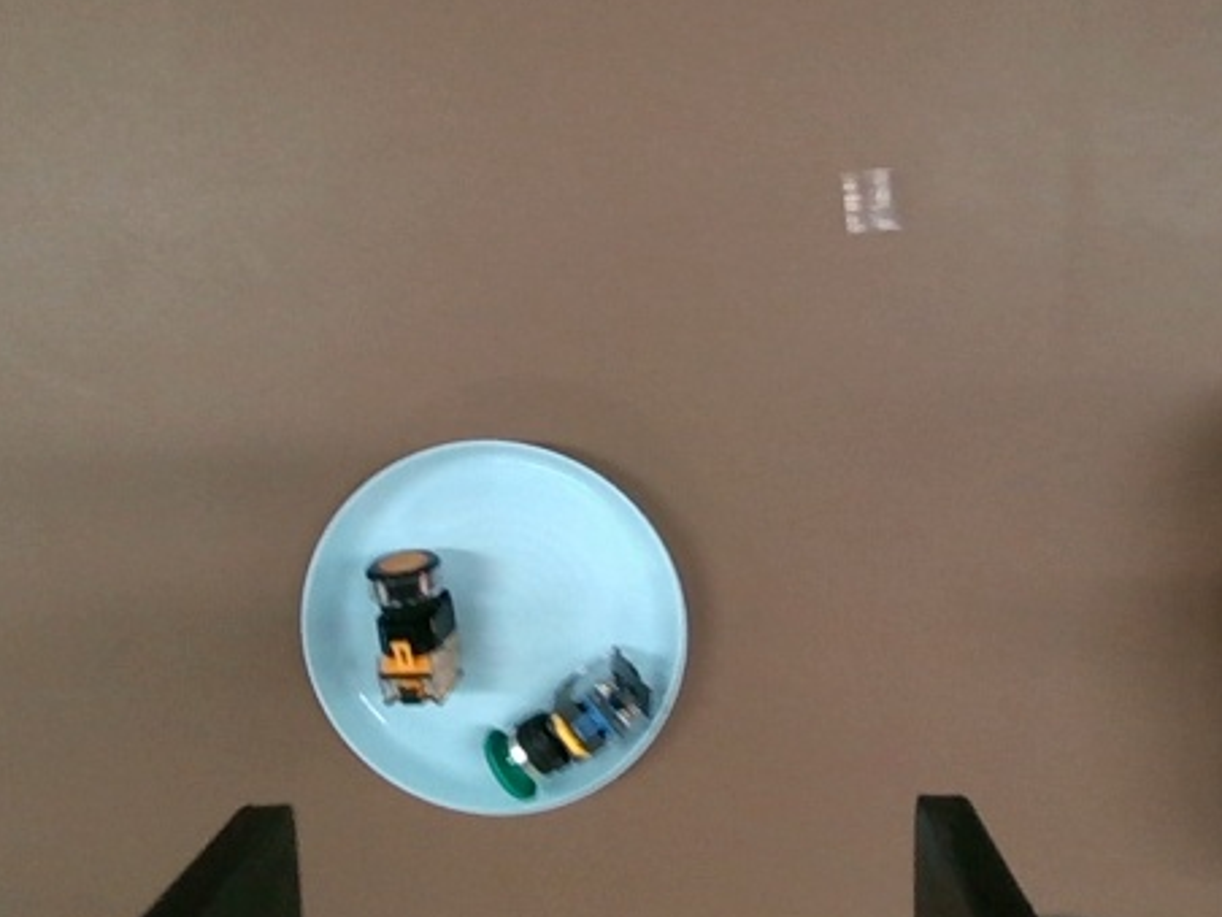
Query: Ignore everything else; how wide is the plate? Use millimetres. Tell me briefly.
Result: I'd put it at 182 mm.
